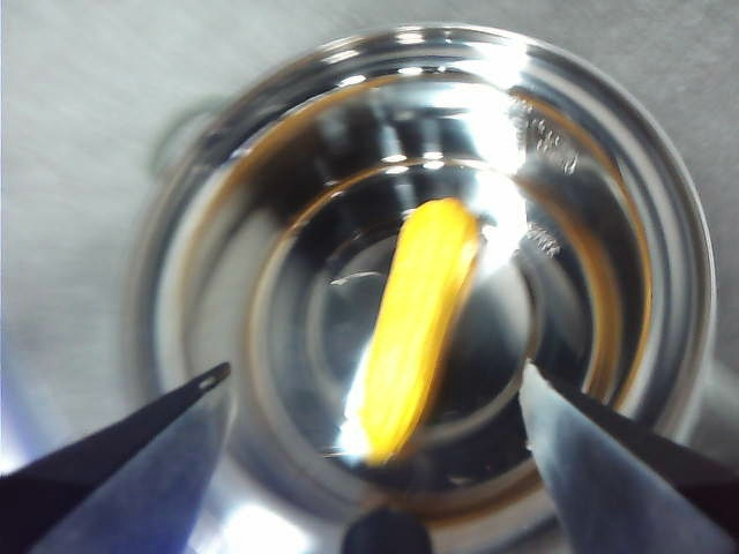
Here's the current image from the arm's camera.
What's the forward offset of the stubby yellow corn cob at (418, 323) from the fingertips along the tool axis?
[a] 216 millimeters [b] 104 millimeters [c] 150 millimeters
=> b
Test item: indicate whether the stubby yellow corn cob at (418, 323) is located left or right of the gripper.
[a] left [b] right
=> b
